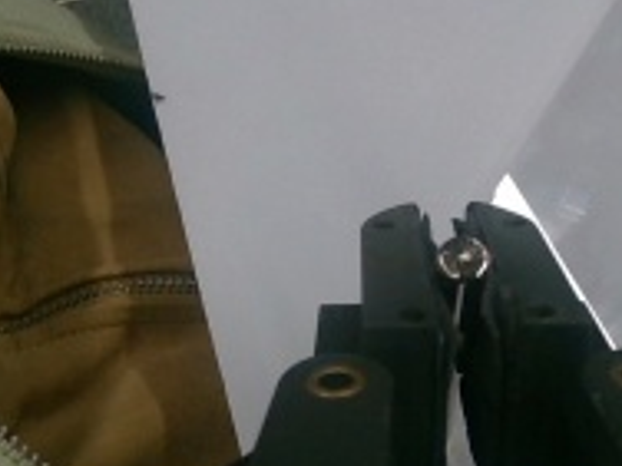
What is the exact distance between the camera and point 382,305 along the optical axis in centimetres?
8.1

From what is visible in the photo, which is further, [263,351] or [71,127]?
[71,127]

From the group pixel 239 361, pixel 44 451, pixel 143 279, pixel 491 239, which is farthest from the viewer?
pixel 143 279

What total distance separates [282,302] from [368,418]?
0.090 m

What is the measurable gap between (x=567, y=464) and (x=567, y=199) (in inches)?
4.00

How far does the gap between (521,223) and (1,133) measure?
0.472ft

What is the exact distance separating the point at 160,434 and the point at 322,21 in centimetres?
11.8

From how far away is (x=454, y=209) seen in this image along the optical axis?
0.543ft

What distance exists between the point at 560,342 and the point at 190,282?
13.6 centimetres

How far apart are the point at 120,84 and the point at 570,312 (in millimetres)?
182

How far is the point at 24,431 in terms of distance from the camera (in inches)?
6.77

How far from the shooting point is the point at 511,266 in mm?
87

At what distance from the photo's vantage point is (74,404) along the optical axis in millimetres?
179

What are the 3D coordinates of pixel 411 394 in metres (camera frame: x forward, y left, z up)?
(0.078, -0.011, -0.018)

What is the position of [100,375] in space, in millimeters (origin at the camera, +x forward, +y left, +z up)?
(185, 52, -35)

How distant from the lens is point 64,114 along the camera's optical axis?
0.753 ft

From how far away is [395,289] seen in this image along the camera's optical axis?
85 millimetres

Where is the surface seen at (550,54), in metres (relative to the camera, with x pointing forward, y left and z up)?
(0.193, -0.067, 0.050)

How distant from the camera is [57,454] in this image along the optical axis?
6.60 inches

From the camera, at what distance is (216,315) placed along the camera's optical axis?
0.504 feet

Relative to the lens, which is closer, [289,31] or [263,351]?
[263,351]

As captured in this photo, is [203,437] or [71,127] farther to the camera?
[71,127]

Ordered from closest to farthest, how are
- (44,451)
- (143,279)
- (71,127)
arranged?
(44,451)
(143,279)
(71,127)
